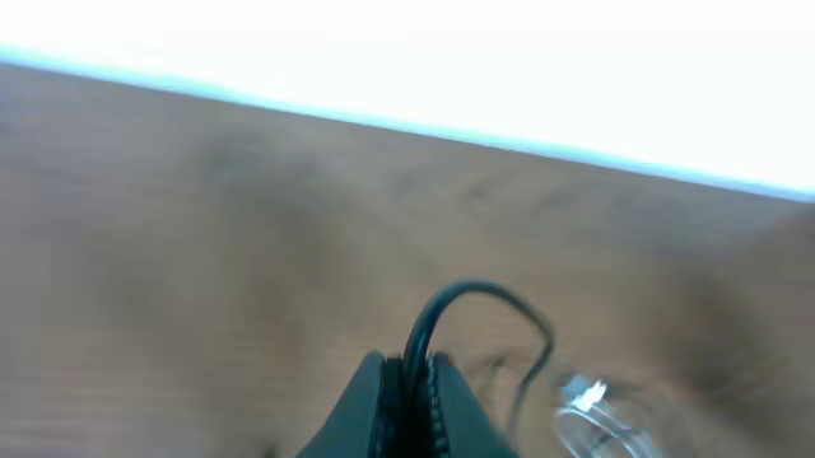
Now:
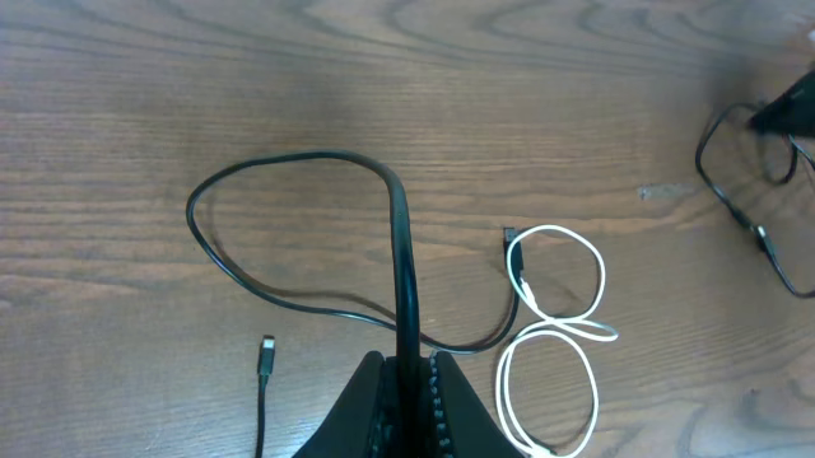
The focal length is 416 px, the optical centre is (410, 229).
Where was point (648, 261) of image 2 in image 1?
[703, 432]
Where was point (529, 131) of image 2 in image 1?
[584, 300]
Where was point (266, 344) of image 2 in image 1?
out of view
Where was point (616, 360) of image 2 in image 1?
out of view
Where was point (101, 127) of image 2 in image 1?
[240, 274]
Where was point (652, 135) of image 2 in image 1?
[686, 309]
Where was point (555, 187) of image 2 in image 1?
[611, 353]
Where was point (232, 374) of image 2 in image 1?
out of view
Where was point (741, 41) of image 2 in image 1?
[742, 231]
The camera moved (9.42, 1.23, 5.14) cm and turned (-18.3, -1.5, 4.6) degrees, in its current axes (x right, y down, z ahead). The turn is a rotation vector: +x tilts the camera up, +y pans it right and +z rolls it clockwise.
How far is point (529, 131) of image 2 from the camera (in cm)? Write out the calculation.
In image 1: (584, 300)
Lens distortion: small
With the camera's turn undone = (584, 300) rotated by (18.3, 1.5, -4.6) degrees = (597, 151)
Parallax in x = 597 - 529 = 68 px
Pixels from centre = 597 - 410 = 187 px
Depth = (focal length × move right - pixels from centre × move ahead) / parallax = (416 × 9.42 - 187 × 5.14) / 68 = (3918.72 - 961.18) / 68 = 2957.54 / 68 = 43.5 cm
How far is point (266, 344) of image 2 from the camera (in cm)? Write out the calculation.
In image 1: out of view, so can't triangulate
Estimated depth ≈ 30.8 cm
